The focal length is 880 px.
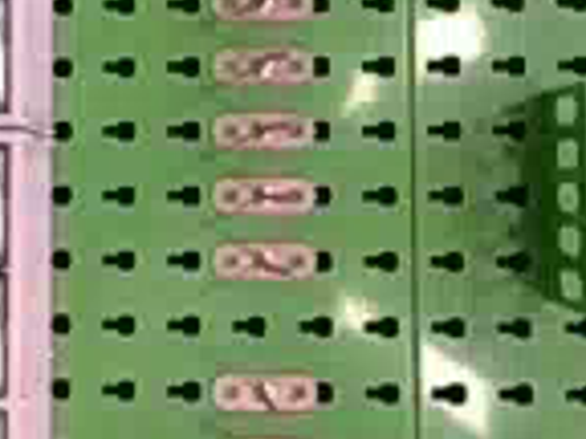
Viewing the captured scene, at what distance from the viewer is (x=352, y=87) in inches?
27.38

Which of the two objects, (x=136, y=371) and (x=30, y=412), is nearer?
(x=30, y=412)

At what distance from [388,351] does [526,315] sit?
10.7 cm

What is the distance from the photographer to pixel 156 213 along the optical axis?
67.7 cm

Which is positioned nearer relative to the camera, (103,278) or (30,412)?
(30,412)

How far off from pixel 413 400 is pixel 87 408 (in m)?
0.246

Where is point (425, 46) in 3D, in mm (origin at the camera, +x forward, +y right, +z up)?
(702, 99, 134)

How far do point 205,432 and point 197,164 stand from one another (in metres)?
0.205

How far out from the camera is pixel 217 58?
0.679 metres

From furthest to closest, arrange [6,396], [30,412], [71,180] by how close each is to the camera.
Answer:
1. [71,180]
2. [30,412]
3. [6,396]

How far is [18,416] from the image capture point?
527mm

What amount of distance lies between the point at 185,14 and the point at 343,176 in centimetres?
17.5

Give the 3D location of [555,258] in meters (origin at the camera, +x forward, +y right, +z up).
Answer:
(0.690, 0.183, -0.025)

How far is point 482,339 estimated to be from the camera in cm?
71.7

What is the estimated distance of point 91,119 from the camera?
66.6cm

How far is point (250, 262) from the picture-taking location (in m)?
0.686

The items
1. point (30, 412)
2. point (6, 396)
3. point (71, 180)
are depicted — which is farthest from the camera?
point (71, 180)

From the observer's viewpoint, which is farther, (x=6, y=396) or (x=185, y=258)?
(x=185, y=258)

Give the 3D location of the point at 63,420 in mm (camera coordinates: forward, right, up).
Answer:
(673, -177, -156)

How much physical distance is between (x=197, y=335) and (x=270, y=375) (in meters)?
0.063

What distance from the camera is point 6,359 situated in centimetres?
51.7

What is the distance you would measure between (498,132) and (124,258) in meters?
0.305

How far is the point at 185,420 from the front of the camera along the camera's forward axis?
68.7 cm
